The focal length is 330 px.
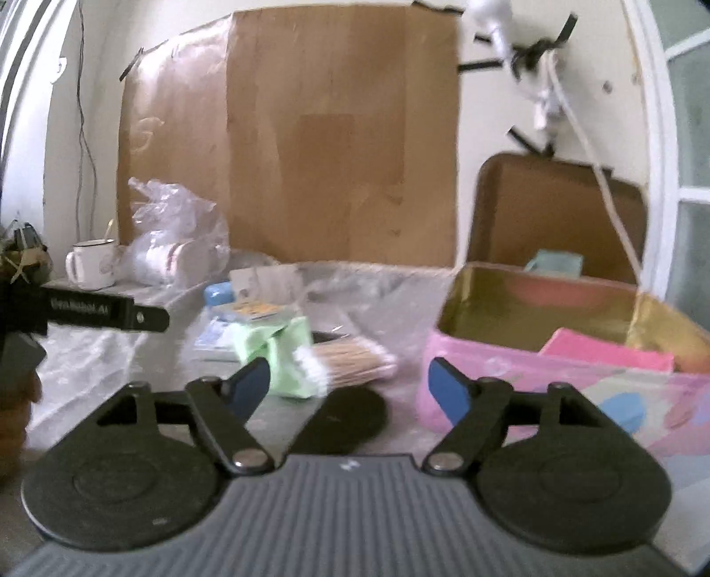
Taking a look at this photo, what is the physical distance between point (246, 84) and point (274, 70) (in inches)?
2.23

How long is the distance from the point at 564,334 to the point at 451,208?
0.889 ft

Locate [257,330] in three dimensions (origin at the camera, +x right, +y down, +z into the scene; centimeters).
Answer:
(-8.2, 4.3, 29.6)

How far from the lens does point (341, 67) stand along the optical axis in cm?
47.0

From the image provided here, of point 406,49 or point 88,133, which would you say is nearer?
point 406,49

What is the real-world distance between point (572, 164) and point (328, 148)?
419 mm

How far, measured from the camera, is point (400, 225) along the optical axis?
0.539m

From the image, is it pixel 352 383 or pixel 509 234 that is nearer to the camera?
pixel 352 383

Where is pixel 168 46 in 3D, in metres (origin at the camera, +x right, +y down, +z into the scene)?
(-0.396, -0.527, 0.518)

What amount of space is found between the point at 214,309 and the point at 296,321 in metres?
0.102

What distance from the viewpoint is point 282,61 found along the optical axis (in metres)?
0.480

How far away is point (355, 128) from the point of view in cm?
50.2

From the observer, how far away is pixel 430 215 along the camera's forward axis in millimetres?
524

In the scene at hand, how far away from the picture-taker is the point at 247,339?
277 millimetres

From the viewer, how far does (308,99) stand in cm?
49.7

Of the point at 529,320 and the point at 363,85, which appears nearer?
the point at 529,320

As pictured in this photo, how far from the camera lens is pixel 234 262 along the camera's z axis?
1.849 ft
